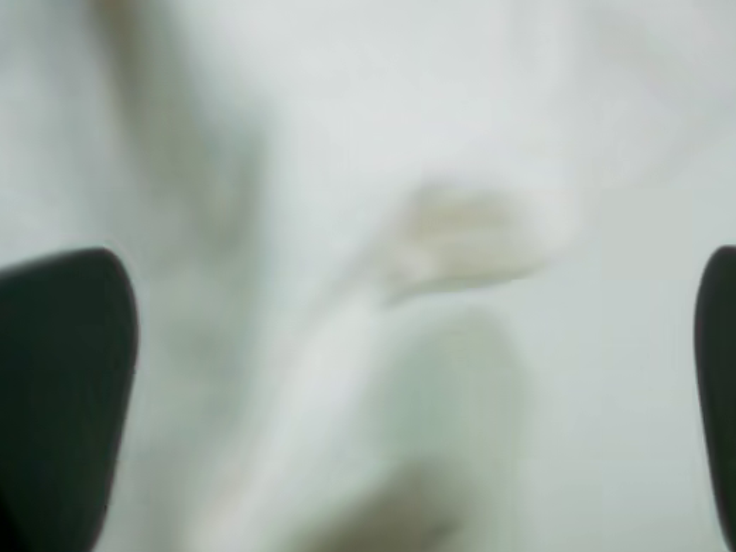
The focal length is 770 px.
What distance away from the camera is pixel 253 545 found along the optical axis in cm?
17.9

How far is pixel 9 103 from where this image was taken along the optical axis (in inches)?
8.00

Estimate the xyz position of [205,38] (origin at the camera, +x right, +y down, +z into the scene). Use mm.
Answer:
(-38, -57, 196)

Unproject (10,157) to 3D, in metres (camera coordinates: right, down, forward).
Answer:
(-0.087, -0.029, 0.201)

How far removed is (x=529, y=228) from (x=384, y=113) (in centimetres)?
4.5

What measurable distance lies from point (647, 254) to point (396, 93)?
0.07 metres

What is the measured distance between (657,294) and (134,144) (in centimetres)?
13.2

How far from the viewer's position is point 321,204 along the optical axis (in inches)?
7.41

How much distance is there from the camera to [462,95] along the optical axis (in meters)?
0.19

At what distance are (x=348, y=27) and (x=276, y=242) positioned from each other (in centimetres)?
5.5

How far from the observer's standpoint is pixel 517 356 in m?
0.18

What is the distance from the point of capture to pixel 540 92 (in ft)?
0.62

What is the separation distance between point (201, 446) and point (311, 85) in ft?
0.30

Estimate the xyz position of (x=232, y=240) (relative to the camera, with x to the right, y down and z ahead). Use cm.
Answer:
(-3.2, -0.8, 18.8)

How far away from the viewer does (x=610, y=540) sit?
172mm

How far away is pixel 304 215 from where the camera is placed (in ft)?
0.62

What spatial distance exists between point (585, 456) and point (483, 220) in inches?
2.44

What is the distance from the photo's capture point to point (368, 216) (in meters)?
0.19
